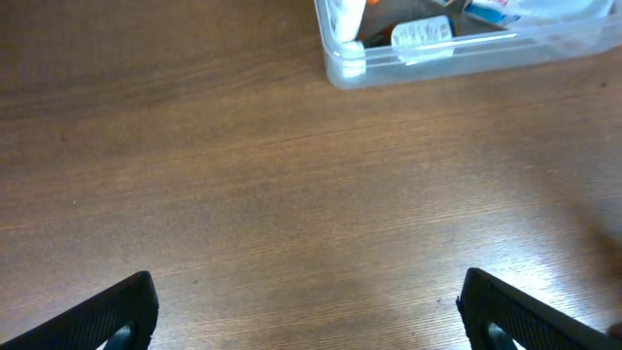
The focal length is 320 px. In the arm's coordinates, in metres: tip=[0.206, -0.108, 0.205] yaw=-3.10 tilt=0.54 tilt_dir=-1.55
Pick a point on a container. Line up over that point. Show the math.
Container: at (362, 67)
Where the gripper would land: (308, 228)
Error right in the image ~ 0.045 m
Error up in the image ~ 0.144 m
Image right, in the arm's axes = (cos(yaw), sin(yaw)) = (cos(-3.10), sin(-3.10)) = (-0.999, -0.042)
Image up, in the arm's axes = (-sin(yaw), cos(yaw)) = (0.042, -0.999)
Move = error right * image right + error up * image up = 0.045 * (-0.999, -0.042) + 0.144 * (0.042, -0.999) = (-0.039, -0.146) m
Goal = tip + move = (0.206, -0.108) + (-0.039, -0.146) = (0.167, -0.254) m
Length of the move = sqrt((-0.039)**2 + (-0.146)**2) = 0.151 m
Lined up to begin with (within 0.02 m)? 0.151 >= 0.02, so no
